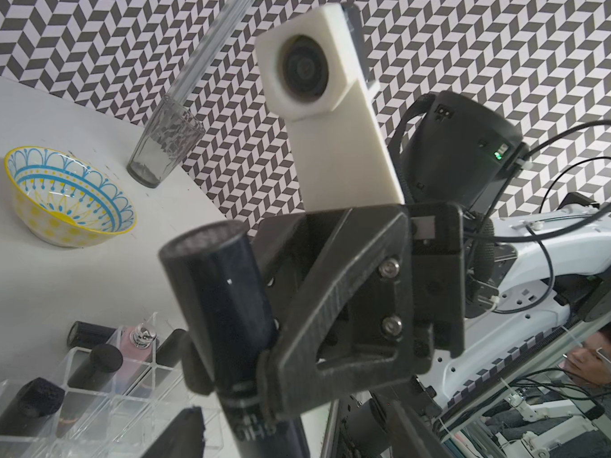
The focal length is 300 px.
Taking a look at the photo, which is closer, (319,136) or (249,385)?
(249,385)

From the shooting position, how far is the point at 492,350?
0.40m

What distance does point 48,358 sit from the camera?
0.733 ft

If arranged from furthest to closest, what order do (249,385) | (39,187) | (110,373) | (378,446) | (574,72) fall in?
(574,72) → (378,446) → (39,187) → (110,373) → (249,385)

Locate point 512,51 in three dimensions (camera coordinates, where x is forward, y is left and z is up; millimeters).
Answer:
(649, -407, 330)

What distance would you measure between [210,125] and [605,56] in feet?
2.69

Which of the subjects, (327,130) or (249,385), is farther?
(327,130)

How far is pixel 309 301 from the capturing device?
8.8 cm

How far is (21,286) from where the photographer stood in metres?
0.25

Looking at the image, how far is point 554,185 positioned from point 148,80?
892 mm

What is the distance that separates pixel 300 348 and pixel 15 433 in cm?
16.3

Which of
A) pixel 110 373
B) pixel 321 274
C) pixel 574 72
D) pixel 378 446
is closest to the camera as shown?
pixel 321 274

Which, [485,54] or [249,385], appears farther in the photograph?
[485,54]

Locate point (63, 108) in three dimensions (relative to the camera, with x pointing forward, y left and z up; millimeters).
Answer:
(522, 437, 202)

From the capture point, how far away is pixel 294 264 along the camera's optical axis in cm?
13.7

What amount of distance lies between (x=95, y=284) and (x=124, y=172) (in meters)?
0.28

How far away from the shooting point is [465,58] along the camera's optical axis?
2.179ft

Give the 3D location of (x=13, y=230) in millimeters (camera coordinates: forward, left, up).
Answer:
(280, 292, -2)

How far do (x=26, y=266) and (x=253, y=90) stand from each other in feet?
2.02

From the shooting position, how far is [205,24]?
71.4 cm

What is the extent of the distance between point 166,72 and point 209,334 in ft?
2.63

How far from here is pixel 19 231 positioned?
284mm

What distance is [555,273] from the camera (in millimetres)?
355
